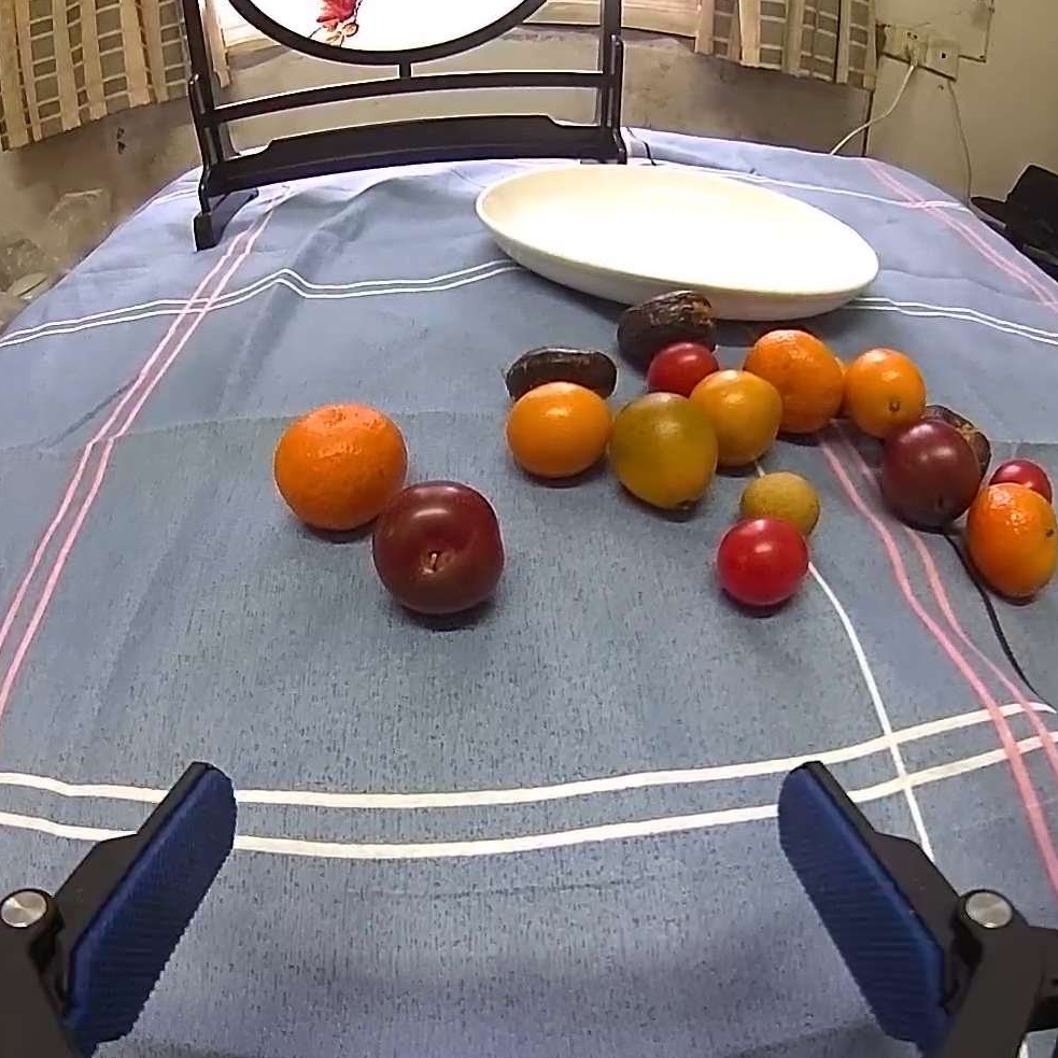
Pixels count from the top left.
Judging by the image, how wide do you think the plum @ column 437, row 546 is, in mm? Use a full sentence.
The width across the plum @ column 437, row 546 works out to 37 millimeters.
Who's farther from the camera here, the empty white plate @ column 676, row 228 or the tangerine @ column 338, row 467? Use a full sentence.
Between the empty white plate @ column 676, row 228 and the tangerine @ column 338, row 467, the greater distance from the camera belongs to the empty white plate.
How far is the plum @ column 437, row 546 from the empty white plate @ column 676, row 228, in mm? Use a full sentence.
distance from the plum @ column 437, row 546 to the empty white plate @ column 676, row 228 is roughly 360 millimeters
